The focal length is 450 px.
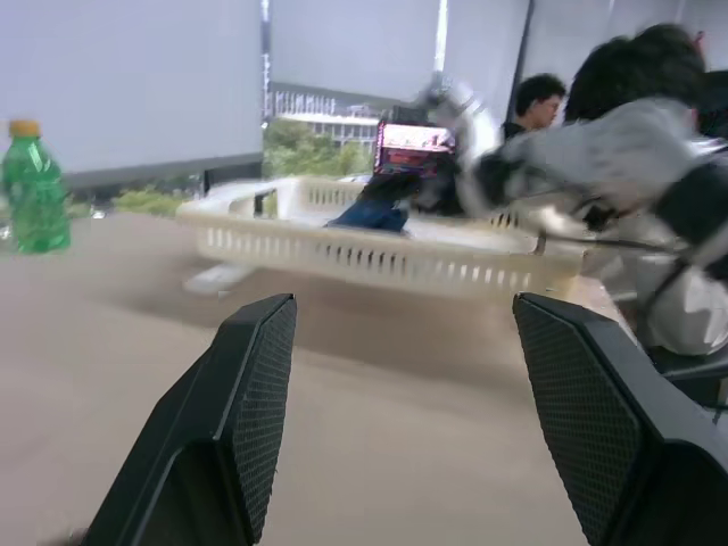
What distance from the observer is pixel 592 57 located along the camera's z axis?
0.405m

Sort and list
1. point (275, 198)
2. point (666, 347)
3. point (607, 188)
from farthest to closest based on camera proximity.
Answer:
1. point (666, 347)
2. point (275, 198)
3. point (607, 188)

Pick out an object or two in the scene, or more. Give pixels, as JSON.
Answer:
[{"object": "person", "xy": [536, 98]}]

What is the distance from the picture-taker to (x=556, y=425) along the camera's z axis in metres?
0.081

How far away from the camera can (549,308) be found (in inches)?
3.29

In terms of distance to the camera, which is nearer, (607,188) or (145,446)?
(145,446)

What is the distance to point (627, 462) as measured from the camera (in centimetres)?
6.1

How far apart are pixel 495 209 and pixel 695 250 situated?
0.146 m

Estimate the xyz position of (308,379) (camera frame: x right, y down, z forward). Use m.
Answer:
(-0.041, 0.079, 0.339)

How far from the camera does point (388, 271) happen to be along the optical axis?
0.354 meters

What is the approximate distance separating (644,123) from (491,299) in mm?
158

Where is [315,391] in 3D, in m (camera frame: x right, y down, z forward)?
(-0.034, 0.084, 0.324)

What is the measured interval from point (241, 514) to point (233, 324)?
3.0 cm

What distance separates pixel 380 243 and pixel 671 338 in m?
0.834

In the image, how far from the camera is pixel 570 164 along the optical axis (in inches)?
13.11

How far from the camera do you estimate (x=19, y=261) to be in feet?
1.788

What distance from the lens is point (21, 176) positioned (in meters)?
0.508

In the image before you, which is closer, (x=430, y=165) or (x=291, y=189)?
(x=430, y=165)
